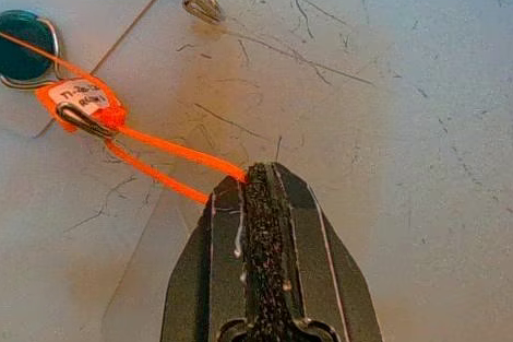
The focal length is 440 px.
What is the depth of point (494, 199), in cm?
15.6
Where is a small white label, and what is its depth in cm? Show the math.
Position in the image: (78, 92)
Endpoints: (54, 86), (108, 104)
Size in the image = √((108 - 54)² + (104 - 86)²) = 57 px
Actual size ≈ 1.4 cm
Depth = focal length × actual size / size in the image = 440 × 1.4 / 57 = 10.8 cm
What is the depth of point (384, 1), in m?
0.121
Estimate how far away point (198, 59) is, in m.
0.123
